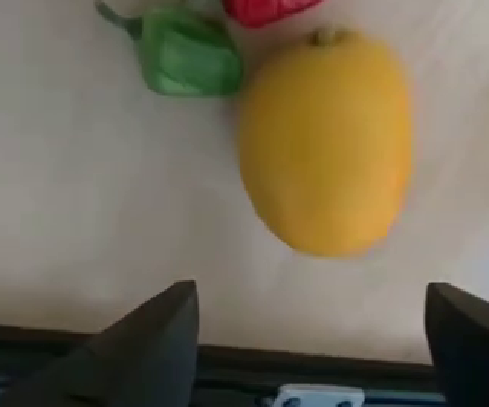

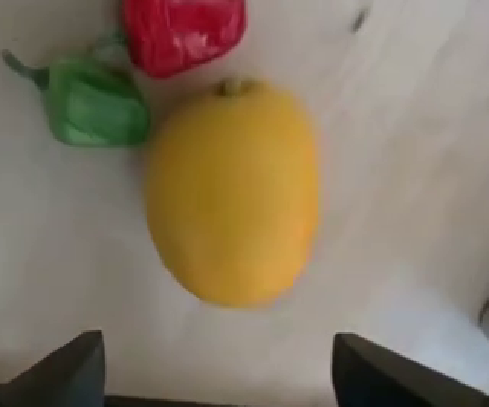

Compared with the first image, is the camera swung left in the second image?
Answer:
no
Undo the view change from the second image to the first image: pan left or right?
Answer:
right
